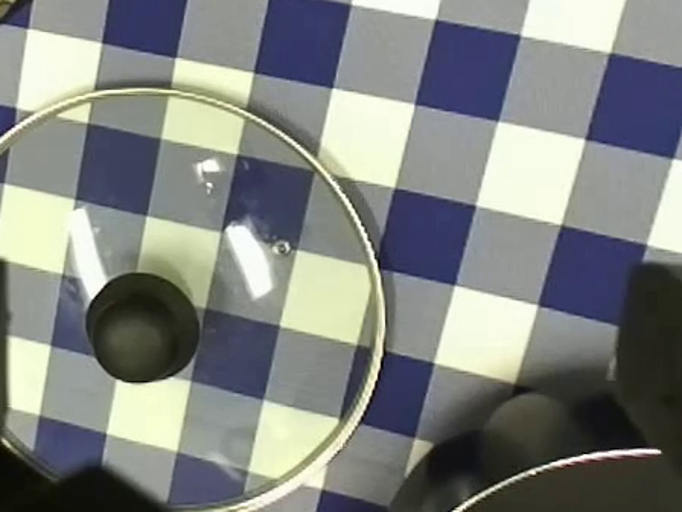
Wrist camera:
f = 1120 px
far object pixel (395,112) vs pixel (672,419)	Pixel (395,112)
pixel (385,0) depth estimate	558 millimetres
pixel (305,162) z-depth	581 millimetres
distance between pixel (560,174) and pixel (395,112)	85 millimetres
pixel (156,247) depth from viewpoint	600 millimetres
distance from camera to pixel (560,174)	581 millimetres
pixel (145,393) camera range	625 millimetres
